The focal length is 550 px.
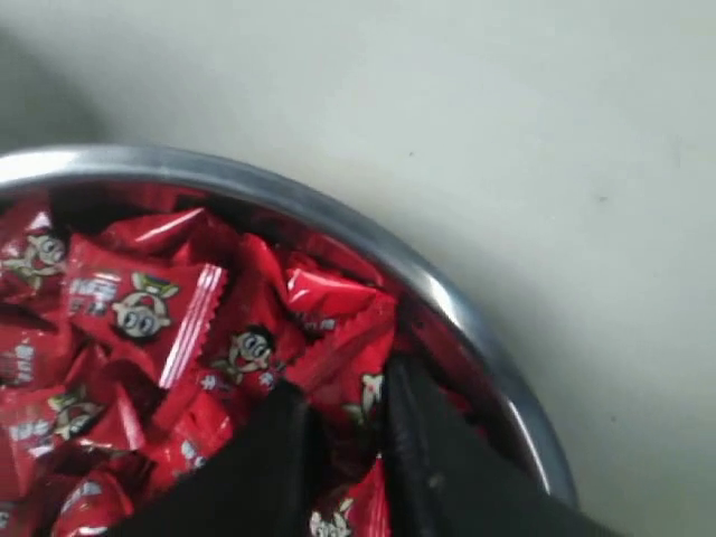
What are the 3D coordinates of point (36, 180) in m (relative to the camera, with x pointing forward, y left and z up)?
(0.133, 0.076, 0.015)

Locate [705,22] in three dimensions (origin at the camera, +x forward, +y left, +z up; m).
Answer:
(0.175, -0.110, 0.070)

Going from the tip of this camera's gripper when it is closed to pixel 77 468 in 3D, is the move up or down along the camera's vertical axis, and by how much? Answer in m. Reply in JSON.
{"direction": "down", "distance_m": 0.028}

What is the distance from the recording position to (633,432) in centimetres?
17.8

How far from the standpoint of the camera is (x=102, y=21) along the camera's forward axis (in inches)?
6.53

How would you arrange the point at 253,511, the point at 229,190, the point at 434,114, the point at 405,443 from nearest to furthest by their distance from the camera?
1. the point at 253,511
2. the point at 405,443
3. the point at 229,190
4. the point at 434,114

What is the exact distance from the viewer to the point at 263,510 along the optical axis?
6.3cm

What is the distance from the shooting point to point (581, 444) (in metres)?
0.178

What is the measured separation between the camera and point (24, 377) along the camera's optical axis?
15.1 cm

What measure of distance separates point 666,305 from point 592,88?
7.3cm

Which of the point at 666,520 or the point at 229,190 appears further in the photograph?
the point at 666,520

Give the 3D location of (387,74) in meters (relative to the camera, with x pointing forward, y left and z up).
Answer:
(0.171, -0.010, 0.053)

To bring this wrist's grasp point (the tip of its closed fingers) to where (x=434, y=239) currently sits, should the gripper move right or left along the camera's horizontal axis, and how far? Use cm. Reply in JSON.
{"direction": "right", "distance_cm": 2.5}

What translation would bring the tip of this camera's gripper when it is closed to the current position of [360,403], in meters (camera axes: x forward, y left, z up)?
(-0.022, -0.001, 0.004)

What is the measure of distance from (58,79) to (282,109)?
6.6 cm

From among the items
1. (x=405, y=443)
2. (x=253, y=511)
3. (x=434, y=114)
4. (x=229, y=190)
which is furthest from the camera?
(x=434, y=114)

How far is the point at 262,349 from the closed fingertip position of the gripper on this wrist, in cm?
3.7

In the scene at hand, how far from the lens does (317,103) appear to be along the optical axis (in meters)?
0.171

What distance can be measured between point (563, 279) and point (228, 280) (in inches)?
4.08

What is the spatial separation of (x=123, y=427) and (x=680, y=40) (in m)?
0.198

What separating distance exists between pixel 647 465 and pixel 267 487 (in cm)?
15.7

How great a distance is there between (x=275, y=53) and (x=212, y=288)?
3.03 inches

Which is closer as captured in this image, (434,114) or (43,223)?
(43,223)

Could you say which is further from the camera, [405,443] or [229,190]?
[229,190]

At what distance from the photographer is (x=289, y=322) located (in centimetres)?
15.1

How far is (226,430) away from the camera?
0.143 m

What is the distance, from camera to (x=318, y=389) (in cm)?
9.9
